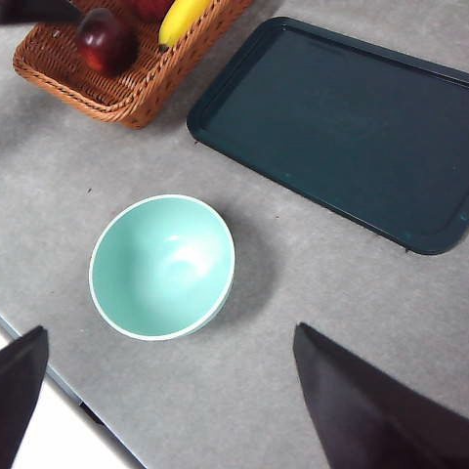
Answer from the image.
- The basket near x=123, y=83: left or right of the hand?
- Left, no doubt.
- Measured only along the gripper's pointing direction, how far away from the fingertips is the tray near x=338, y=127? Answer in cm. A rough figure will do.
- 30 centimetres ahead.
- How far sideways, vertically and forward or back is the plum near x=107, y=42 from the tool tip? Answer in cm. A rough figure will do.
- 7 centimetres to the left, 9 centimetres up and 40 centimetres forward.
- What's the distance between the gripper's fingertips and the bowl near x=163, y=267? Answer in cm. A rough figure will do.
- About 27 centimetres straight-line.
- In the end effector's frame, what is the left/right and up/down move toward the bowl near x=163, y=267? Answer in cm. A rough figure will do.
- Go 1 centimetre to the left and 10 centimetres down.
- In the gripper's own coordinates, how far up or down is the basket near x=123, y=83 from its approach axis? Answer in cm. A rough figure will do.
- The gripper should go 5 centimetres up.
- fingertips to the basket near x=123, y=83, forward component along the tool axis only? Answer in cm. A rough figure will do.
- Still 42 centimetres.
